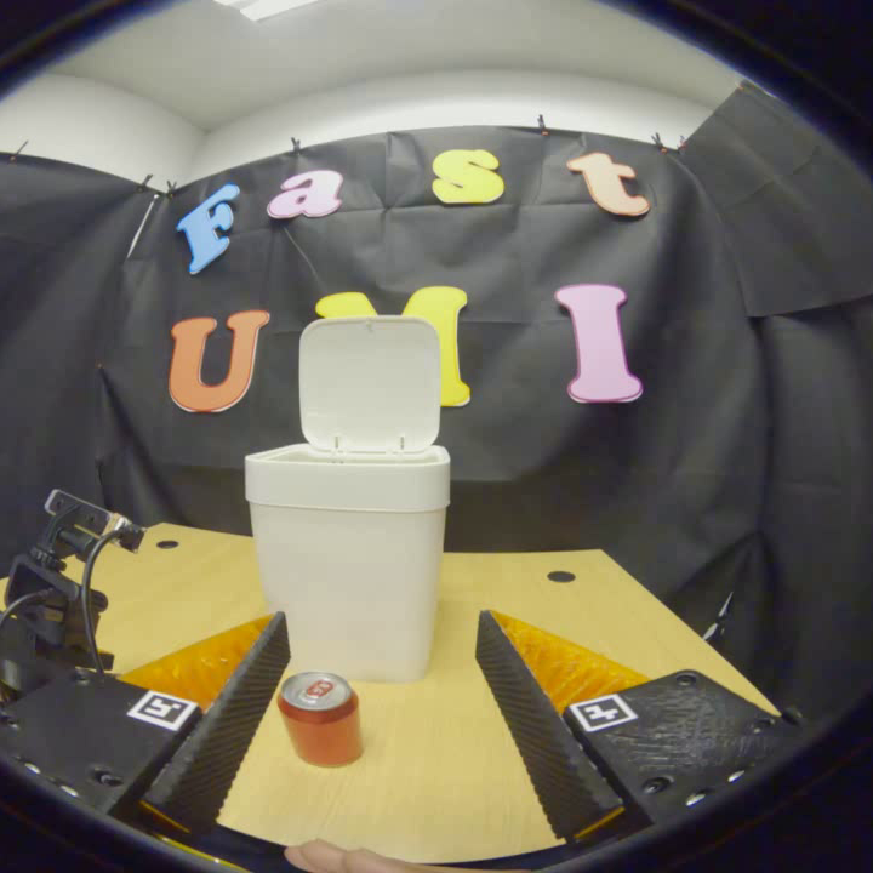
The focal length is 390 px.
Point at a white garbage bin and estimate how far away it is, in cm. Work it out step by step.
Location: (351, 570)
Edges: (246, 499), (449, 499)
Apparent size = 449 - 246 = 203 px
Actual size: about 19.3 cm
Depth = focal length * actual size / apparent size = 390 * 19.3 / 203 = 37.1 cm
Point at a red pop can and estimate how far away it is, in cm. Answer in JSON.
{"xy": [320, 719], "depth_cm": 22.0}
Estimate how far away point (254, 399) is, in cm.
91.1
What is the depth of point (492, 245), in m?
0.781
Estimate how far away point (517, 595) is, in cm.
60.0
